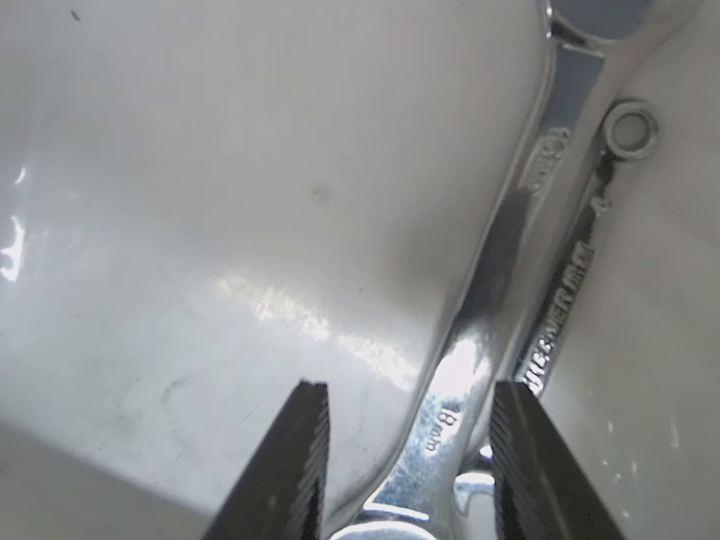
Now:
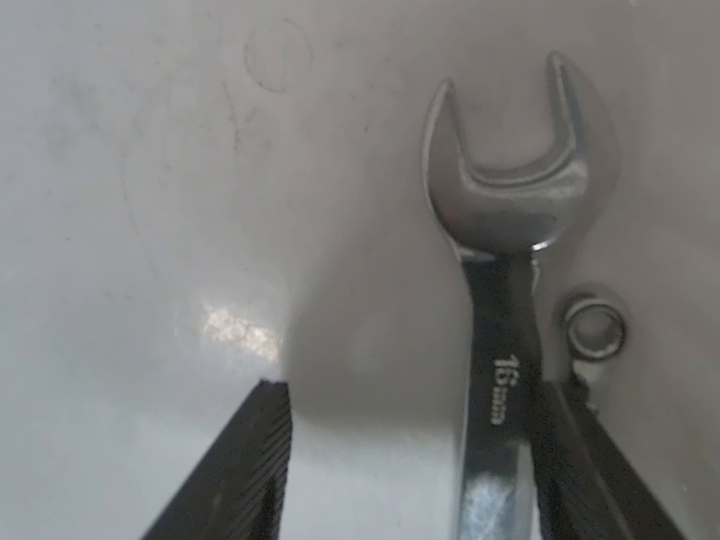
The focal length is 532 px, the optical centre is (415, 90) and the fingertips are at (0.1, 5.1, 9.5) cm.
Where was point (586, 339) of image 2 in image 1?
[620, 139]
